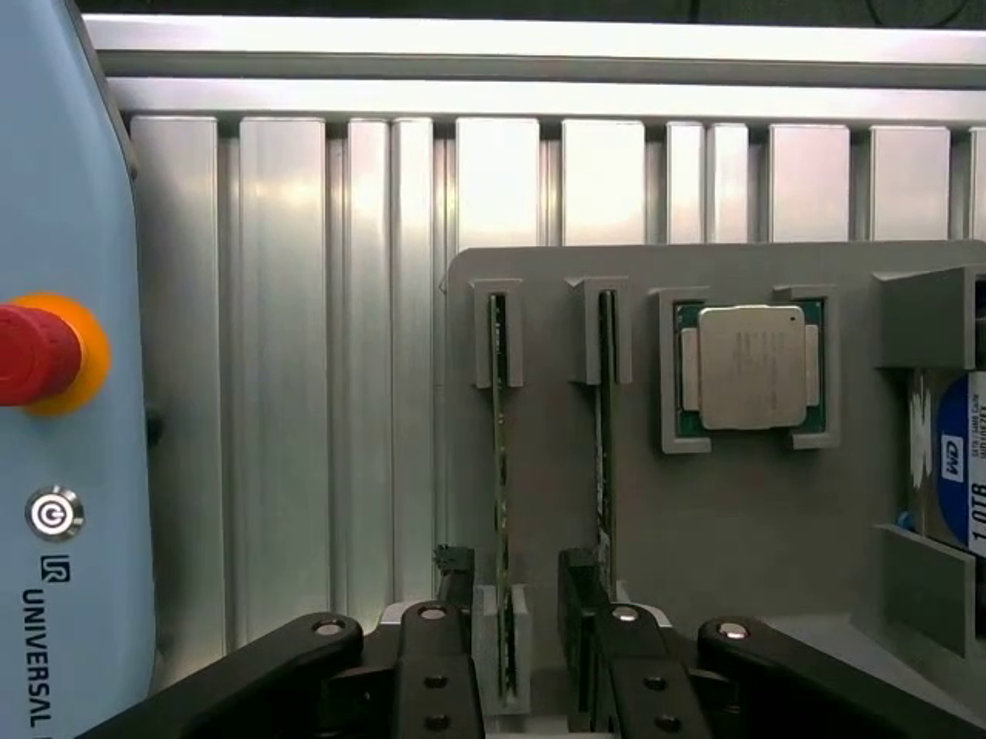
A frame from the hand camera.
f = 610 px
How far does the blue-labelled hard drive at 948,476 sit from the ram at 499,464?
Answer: 15.2 cm
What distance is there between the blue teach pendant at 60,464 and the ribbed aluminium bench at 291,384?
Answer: 7.6 cm
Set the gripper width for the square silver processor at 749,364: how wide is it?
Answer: 3.8 cm
